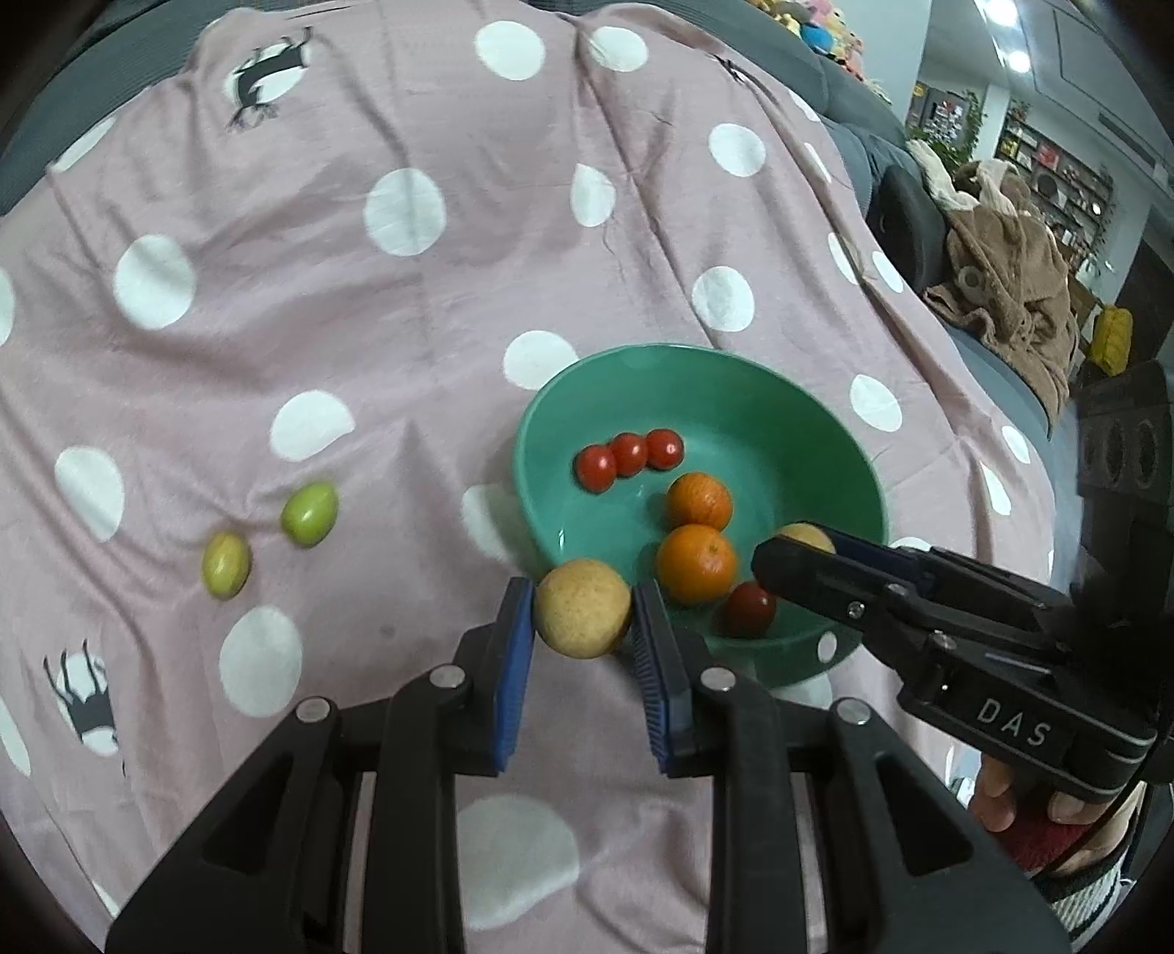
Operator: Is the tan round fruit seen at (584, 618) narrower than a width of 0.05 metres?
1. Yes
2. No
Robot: 1
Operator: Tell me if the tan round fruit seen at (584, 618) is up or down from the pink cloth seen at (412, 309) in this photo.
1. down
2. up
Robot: 1
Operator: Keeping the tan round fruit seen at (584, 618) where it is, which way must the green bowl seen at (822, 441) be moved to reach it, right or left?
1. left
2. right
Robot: 1
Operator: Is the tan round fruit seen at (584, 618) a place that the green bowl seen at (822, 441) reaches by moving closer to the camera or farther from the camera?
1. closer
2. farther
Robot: 1
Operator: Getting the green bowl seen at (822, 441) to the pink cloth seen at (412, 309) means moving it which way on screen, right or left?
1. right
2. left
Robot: 2
